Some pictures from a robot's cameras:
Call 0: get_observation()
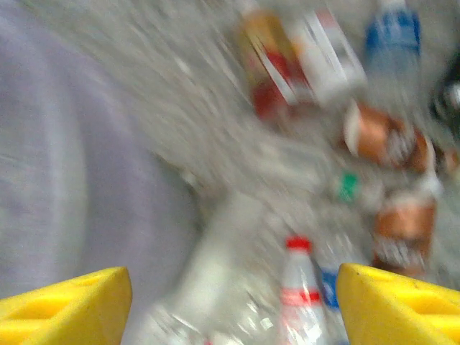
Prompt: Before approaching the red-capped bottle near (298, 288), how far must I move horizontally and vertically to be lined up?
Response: 7.8 cm to the right and 18.9 cm down should do it.

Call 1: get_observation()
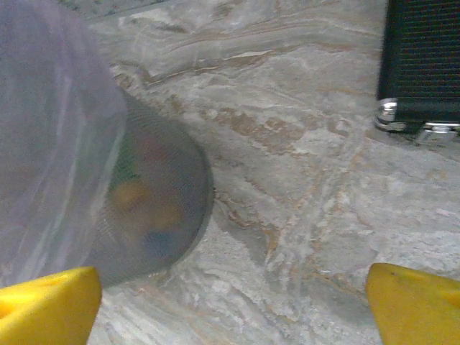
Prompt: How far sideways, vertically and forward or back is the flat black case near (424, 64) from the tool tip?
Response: To get to the flat black case near (424, 64): 16.3 cm to the right, 5.4 cm up and 18.0 cm forward.

